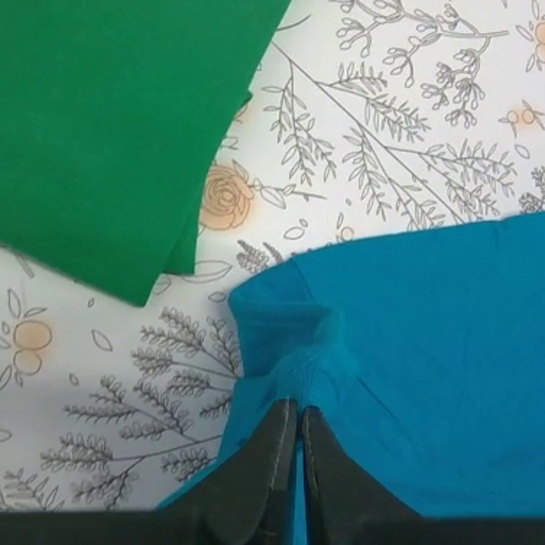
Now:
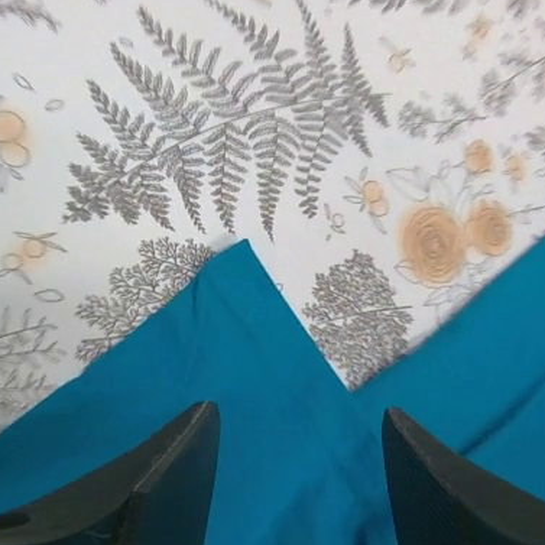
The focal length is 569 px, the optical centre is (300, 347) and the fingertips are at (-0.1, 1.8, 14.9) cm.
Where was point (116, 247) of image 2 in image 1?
out of view
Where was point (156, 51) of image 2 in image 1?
out of view
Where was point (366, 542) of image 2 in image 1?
out of view
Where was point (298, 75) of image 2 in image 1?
out of view
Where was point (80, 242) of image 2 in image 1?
out of view
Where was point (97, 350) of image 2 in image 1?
[532, 205]
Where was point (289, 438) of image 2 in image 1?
out of view
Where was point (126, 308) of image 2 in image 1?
out of view
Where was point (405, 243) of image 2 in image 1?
out of view
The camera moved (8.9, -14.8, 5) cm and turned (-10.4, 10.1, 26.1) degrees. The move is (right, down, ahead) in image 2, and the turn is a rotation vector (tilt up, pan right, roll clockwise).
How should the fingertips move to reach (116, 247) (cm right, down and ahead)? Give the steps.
Same point in image 1: out of view, so can't triangulate
Depth by eye ≈ 21.5 cm
Right of the camera = (x - centre x) * depth / focal length = (116 - 300) * 21.5 / 569 = -7.0 cm
Down from the camera = (y - centre y) * depth / focal length = (247 - 347) * 21.5 / 569 = -3.8 cm
From the fingertips = (right, down, depth) - fingertips = (-7.0, -3.8, 21.5) - (-0.1, 1.8, 14.9) = (-6.9, -5.6, 6.6) cm
If I closed now, would that point be between the fingertips? no
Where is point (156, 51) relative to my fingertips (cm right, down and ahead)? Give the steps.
Same point in image 1: out of view, so can't triangulate
Depth by eye ≈ 22.2 cm
Right of the camera ≈ -5.7 cm
Down from the camera ≈ -11.7 cm
From the fingertips = (right, down, depth) - fingertips = (-5.7, -11.7, 22.2) - (-0.1, 1.8, 14.9) = (-5.6, -13.5, 7.3) cm
If I closed now, would that point be between the fingertips? no
